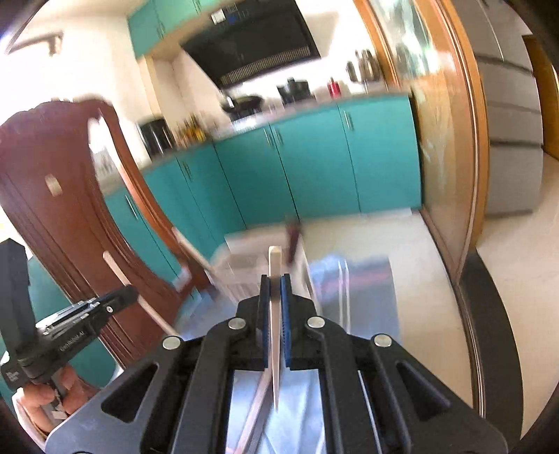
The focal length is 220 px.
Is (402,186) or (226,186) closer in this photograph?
(402,186)

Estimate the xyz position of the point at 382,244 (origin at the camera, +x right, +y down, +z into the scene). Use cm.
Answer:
(60.0, 9.9, 110.9)

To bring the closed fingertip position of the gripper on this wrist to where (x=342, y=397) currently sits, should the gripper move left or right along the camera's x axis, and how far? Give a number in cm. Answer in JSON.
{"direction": "right", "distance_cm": 1.7}

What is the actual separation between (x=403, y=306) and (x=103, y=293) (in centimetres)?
98.1

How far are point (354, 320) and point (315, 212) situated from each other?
1.151m

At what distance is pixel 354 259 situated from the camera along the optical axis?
1.092 meters

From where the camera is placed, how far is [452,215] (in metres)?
0.722

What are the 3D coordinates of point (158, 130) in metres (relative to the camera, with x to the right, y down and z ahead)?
(-0.762, -0.622, 1.146)

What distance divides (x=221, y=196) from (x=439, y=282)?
1376mm

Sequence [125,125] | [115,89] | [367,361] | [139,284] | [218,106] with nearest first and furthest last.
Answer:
[367,361], [139,284], [125,125], [115,89], [218,106]

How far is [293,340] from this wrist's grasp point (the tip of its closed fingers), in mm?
56

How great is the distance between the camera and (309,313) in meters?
0.092

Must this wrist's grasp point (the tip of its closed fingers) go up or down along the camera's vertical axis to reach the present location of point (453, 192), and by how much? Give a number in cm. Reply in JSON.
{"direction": "up", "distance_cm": 18.1}

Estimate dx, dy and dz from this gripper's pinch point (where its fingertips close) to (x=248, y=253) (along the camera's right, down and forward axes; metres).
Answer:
(-0.046, 0.007, 0.224)

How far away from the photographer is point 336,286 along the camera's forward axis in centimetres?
39.8

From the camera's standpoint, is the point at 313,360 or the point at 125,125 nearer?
the point at 313,360

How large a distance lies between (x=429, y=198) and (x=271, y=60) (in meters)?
1.470

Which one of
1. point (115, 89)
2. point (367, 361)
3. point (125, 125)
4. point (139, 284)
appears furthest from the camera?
point (115, 89)

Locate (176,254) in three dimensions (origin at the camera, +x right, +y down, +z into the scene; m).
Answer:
(-0.228, 0.064, 0.455)

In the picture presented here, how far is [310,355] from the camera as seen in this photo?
66mm

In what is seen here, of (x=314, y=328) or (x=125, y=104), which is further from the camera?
(x=125, y=104)

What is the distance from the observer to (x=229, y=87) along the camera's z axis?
1.512 metres

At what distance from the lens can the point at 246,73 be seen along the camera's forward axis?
139.8cm

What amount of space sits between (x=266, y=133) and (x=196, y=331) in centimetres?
115.1

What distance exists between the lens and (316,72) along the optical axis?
4.342ft

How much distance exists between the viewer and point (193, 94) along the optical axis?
1651 millimetres

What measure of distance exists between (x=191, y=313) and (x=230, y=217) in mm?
1087
